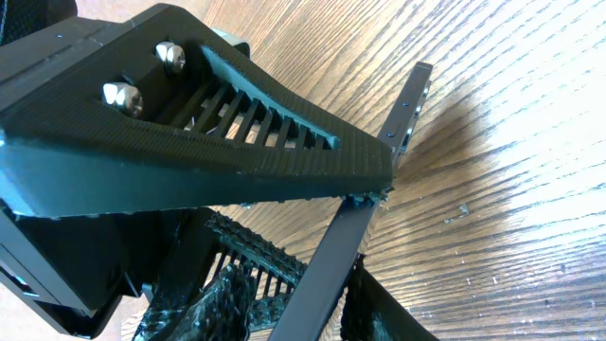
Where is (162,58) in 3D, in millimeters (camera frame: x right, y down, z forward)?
(-34, -28, 76)

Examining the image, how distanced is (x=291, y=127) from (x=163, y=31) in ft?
0.136

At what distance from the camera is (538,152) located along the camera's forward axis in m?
0.144

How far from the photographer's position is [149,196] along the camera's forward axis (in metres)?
0.060

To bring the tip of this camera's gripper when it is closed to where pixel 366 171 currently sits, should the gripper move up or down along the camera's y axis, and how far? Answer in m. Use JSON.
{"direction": "up", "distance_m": 0.034}

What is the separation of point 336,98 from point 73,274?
0.207m

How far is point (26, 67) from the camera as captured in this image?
5.6 cm

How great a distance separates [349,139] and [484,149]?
0.385 ft

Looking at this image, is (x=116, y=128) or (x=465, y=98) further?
(x=465, y=98)

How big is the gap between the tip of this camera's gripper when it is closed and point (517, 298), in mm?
119

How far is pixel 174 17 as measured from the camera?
0.276 feet

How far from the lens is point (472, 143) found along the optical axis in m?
0.167

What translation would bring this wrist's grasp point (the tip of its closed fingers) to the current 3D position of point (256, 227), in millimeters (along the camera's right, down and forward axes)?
(-45, 25, 221)

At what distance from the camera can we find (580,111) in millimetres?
134

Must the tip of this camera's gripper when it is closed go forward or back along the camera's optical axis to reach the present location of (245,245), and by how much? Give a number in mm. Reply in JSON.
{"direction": "forward", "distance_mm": 50}

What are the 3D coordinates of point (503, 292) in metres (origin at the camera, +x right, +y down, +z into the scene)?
(0.100, 0.061, 0.150)

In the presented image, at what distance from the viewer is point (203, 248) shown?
0.142m

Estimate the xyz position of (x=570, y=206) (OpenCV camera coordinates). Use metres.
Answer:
(0.119, 0.017, 0.134)

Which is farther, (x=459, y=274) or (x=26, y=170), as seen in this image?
(x=459, y=274)

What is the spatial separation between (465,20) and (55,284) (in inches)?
8.61

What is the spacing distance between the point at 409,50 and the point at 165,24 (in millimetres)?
165

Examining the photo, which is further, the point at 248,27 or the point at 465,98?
the point at 248,27

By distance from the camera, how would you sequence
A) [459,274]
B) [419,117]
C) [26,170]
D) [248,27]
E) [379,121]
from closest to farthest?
1. [26,170]
2. [459,274]
3. [419,117]
4. [379,121]
5. [248,27]

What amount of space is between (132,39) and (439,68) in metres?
0.170

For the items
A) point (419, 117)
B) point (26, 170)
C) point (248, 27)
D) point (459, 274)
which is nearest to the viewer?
point (26, 170)

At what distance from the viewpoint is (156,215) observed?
13.0cm

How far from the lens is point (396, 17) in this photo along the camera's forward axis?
0.690 feet
